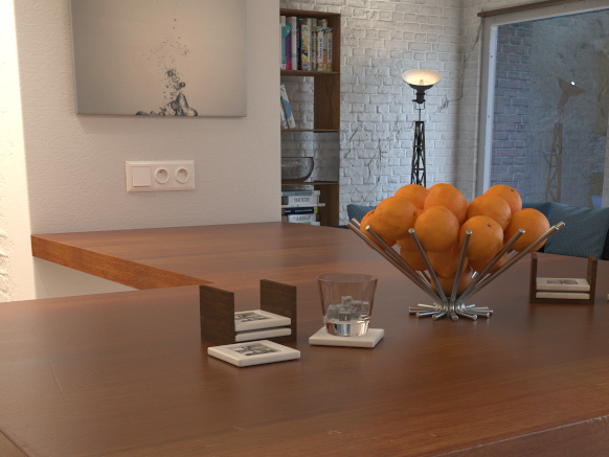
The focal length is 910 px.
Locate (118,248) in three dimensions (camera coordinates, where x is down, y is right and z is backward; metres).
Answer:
(0.06, -0.54, -2.68)

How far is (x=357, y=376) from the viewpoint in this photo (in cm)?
114

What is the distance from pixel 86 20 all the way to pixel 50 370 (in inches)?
86.8

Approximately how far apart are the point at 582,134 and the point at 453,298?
247 inches

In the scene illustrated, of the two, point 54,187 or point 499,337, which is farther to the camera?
point 54,187

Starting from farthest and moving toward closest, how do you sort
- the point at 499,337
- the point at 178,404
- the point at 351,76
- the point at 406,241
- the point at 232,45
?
the point at 351,76
the point at 232,45
the point at 406,241
the point at 499,337
the point at 178,404

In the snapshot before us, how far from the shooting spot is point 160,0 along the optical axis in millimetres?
3309

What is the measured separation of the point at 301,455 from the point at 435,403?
0.78 ft

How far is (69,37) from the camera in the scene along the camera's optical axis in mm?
3166

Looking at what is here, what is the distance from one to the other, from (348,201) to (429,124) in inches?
42.2

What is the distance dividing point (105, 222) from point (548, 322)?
2.09 meters

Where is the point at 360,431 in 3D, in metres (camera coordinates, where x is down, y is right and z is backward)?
(0.21, 0.06, -0.91)

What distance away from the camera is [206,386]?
1096 millimetres

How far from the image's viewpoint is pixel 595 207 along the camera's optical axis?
735 centimetres

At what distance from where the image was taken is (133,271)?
2378 millimetres

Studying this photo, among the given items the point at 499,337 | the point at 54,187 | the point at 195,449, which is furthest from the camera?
the point at 54,187

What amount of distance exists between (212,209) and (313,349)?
224 cm

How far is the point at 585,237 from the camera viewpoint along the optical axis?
6567 millimetres

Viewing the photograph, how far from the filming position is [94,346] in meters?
1.33

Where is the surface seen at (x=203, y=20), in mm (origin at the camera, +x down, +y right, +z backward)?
(-725, -359, -3403)

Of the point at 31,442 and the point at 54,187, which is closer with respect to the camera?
the point at 31,442

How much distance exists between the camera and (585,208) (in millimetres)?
6720
